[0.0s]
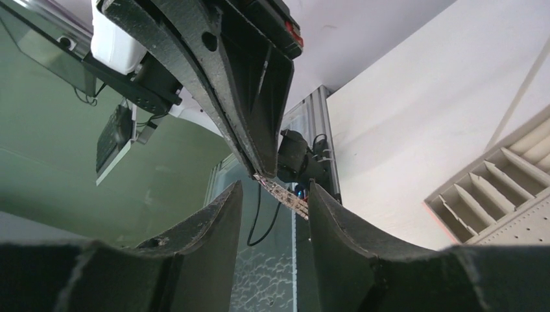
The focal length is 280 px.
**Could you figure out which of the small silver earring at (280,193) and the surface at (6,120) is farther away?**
the surface at (6,120)

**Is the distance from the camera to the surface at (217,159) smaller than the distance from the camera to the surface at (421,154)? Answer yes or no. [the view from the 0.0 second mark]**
no

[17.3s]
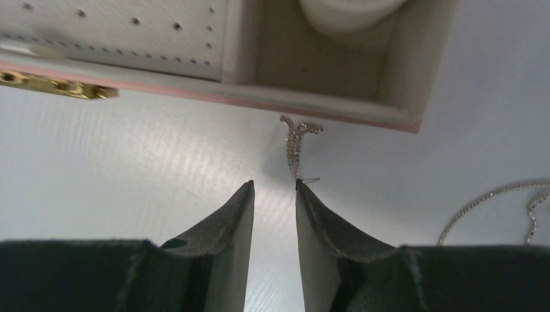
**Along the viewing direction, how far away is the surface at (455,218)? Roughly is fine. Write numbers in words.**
sixteen centimetres

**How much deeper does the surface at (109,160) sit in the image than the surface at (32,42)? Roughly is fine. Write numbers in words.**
nine centimetres

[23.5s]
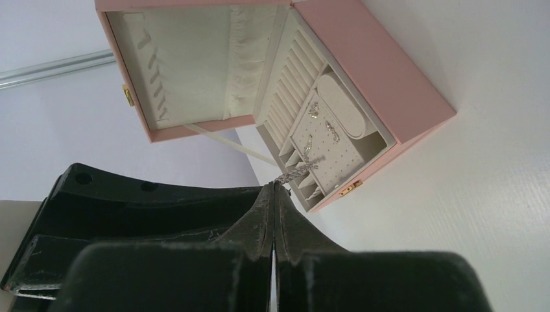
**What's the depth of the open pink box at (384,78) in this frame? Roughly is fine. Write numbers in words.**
twenty-five centimetres

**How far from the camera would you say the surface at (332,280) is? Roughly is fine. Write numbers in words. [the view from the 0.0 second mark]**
eight centimetres

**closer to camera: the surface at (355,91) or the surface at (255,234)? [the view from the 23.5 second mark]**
the surface at (255,234)

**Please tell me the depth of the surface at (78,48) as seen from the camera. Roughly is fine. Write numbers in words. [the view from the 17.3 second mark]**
eight centimetres

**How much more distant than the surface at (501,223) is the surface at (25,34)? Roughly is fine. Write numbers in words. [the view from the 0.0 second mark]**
thirty-six centimetres

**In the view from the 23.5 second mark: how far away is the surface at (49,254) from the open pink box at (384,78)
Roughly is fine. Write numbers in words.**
twenty-six centimetres

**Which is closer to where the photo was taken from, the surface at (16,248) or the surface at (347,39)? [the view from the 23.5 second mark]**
the surface at (16,248)

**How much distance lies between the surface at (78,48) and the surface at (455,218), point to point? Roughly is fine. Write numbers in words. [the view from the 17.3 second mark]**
nineteen centimetres

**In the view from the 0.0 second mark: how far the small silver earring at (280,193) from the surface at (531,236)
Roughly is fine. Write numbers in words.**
twenty-five centimetres

